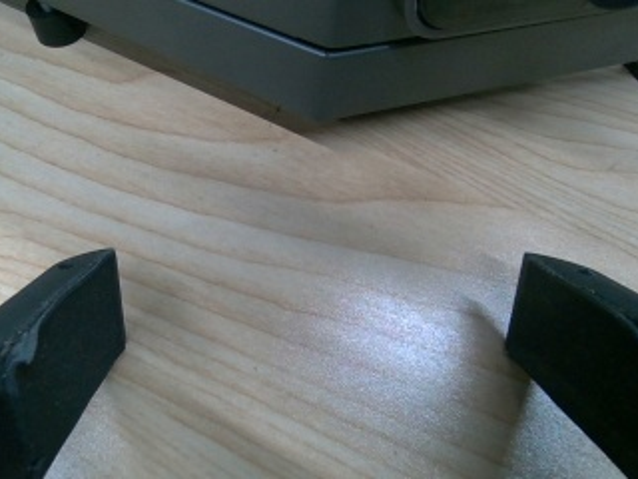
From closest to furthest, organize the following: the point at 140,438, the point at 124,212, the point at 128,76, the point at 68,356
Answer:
the point at 68,356
the point at 140,438
the point at 124,212
the point at 128,76

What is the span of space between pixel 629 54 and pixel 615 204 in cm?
6.3

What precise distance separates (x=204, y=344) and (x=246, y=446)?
0.032m

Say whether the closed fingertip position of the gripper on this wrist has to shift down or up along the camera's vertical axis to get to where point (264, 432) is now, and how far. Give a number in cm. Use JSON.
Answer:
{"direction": "down", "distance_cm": 4.8}

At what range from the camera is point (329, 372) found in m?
0.130

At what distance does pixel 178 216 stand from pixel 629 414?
131 mm

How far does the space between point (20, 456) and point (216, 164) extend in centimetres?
12.2

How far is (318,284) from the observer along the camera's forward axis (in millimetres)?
144

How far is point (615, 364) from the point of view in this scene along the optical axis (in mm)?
74

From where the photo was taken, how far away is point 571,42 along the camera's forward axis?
0.165 m

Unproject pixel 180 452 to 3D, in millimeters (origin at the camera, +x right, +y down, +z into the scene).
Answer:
(-38, 58, 116)

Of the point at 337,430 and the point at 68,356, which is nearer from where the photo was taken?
the point at 68,356

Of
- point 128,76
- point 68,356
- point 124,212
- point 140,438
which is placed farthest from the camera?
point 128,76

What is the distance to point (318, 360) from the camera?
0.132m

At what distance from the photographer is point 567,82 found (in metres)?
0.201

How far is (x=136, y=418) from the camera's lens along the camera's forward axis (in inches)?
4.22

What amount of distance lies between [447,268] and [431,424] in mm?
51

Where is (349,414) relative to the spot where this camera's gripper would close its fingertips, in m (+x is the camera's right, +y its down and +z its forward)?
(0.011, 0.043, 0.012)

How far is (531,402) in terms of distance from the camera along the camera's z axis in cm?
11.9

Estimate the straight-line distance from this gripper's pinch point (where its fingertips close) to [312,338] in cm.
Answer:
3.3

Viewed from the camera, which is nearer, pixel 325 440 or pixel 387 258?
pixel 325 440

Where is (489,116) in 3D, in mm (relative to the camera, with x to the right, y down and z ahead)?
(70, -51, 187)

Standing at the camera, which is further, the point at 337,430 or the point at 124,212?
the point at 124,212

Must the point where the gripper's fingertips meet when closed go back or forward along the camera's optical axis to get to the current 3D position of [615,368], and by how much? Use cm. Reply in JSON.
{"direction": "back", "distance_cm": 3.9}

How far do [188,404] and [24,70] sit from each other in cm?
16.6

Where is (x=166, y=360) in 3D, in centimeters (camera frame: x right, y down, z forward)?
(-4.4, 3.5, 12.0)

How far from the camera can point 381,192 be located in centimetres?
16.4
